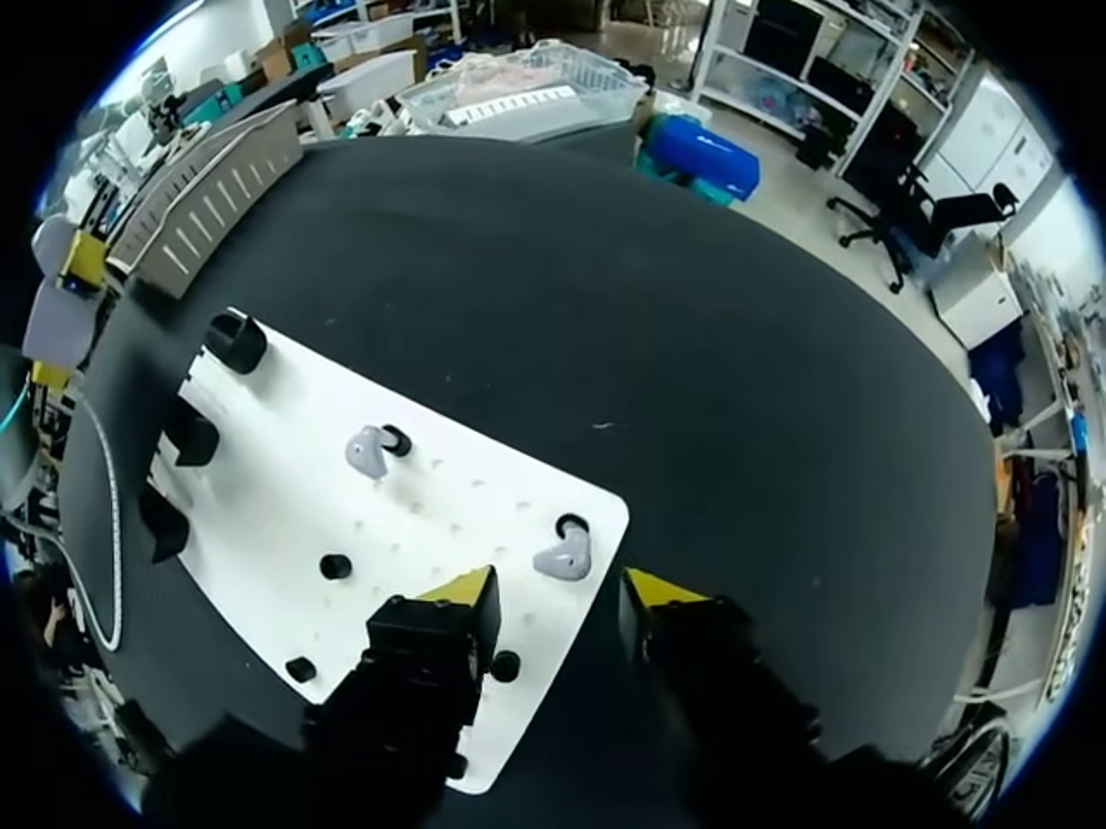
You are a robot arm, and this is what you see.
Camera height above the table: 153mm
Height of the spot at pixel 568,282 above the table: 0mm
